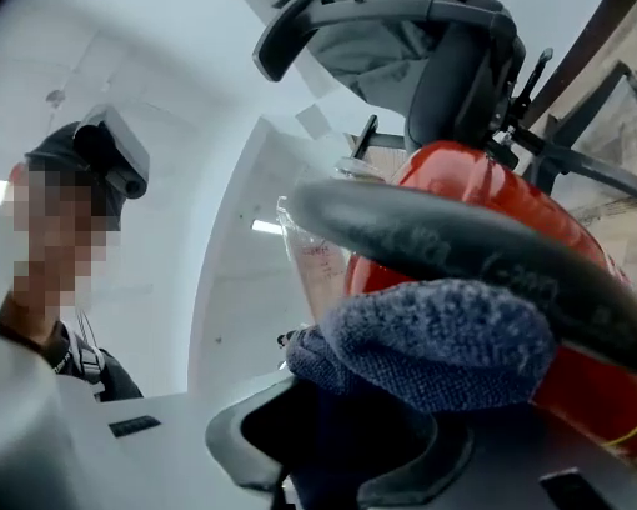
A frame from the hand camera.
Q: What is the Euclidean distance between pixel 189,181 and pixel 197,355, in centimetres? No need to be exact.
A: 244 centimetres
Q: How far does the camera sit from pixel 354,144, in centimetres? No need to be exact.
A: 213 centimetres
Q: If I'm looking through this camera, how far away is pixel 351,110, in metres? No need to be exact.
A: 1.31 metres
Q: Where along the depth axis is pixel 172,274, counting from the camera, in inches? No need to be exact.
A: 90 inches
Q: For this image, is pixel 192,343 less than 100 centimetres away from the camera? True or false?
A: false
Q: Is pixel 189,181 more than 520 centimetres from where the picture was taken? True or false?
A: false
